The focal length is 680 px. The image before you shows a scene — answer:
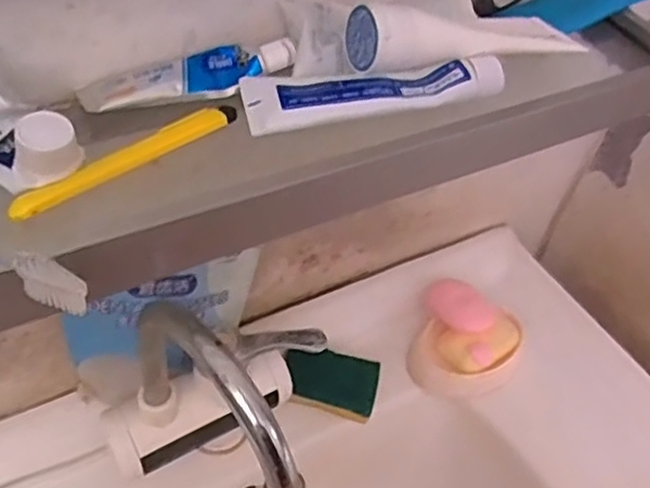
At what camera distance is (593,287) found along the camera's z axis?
2.704ft

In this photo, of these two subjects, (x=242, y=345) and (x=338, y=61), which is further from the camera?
(x=242, y=345)

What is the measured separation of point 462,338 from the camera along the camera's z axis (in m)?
0.666

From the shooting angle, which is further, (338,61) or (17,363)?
(17,363)

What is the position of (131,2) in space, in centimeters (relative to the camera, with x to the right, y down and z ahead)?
(-10.6, -13.3, 37.7)

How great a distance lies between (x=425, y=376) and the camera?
67.1 centimetres

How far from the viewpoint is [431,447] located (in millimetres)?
675

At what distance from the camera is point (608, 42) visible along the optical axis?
0.551 m

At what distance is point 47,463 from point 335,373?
0.873 ft

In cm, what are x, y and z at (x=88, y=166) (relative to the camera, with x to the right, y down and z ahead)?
(-12.1, -4.0, 34.9)

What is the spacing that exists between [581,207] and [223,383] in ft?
1.914

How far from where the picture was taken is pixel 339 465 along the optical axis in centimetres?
70.3

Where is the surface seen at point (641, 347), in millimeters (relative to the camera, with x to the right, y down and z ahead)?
(374, 122, 787)

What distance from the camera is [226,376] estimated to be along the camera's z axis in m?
0.360

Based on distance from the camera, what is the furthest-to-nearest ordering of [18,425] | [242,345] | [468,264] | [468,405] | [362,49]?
[468,264]
[468,405]
[18,425]
[242,345]
[362,49]

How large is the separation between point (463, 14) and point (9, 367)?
43.1cm

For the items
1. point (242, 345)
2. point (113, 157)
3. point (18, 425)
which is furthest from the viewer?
point (18, 425)

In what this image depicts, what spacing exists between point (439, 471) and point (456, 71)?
0.419 metres

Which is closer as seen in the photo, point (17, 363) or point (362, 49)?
point (362, 49)

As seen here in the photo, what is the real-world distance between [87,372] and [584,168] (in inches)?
22.78

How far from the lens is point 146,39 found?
0.398 metres

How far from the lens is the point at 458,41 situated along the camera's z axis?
0.423m

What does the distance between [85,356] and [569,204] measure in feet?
1.901
